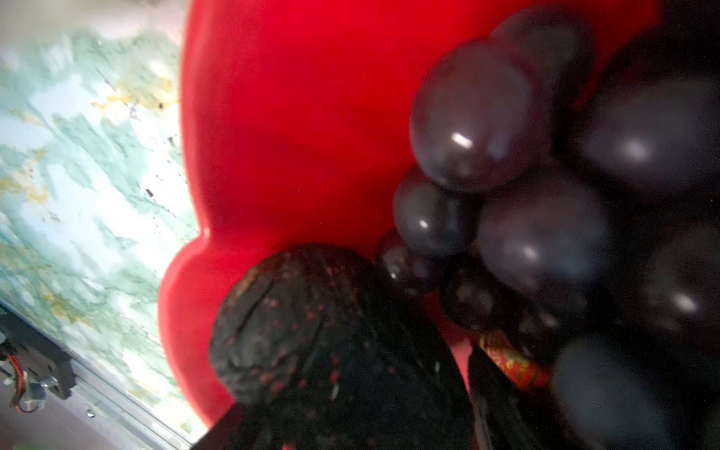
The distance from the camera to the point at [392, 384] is 2.4 in.
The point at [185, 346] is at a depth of 2.9 in.
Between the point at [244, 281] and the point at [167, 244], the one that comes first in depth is the point at [244, 281].
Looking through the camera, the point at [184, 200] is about 5.0 in away.
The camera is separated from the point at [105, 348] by 8.4 in.
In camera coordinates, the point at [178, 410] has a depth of 8.5 in.
